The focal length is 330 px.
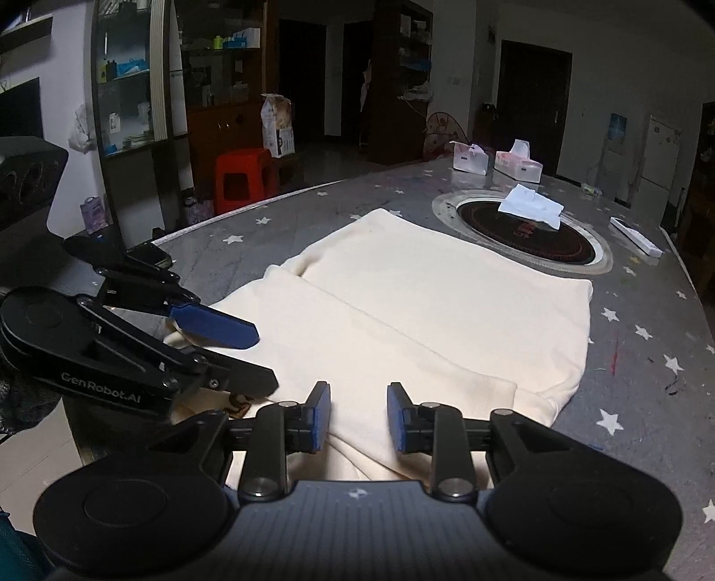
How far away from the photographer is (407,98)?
345.3 centimetres

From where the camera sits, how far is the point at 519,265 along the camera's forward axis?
0.336m

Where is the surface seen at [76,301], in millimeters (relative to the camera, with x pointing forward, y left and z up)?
(113, 130, 3)

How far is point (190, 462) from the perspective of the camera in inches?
2.27

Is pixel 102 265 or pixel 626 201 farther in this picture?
pixel 626 201

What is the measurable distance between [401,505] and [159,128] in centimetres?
186.3

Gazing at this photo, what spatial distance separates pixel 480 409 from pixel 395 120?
13.270 feet

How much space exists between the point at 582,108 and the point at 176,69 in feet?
15.559

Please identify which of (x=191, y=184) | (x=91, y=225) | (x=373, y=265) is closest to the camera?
(x=373, y=265)

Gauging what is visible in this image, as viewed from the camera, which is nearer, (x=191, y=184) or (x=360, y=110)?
(x=191, y=184)

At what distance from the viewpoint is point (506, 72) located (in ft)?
11.495

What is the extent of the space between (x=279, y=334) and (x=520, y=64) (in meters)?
5.256

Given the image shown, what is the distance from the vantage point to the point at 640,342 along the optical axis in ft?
0.812

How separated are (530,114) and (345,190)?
186.11 inches

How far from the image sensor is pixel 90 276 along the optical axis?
13.6cm

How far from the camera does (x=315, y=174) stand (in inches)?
127.83

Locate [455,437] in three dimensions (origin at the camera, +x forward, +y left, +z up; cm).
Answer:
(7.5, -2.4, -3.2)

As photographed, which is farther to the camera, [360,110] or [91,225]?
[360,110]

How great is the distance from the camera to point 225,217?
17.63 inches

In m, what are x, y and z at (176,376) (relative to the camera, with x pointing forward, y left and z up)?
(0.127, 0.079, -0.029)

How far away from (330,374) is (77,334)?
14.3 centimetres

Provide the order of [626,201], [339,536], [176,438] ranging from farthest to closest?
1. [626,201]
2. [176,438]
3. [339,536]

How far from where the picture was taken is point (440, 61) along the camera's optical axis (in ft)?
10.818
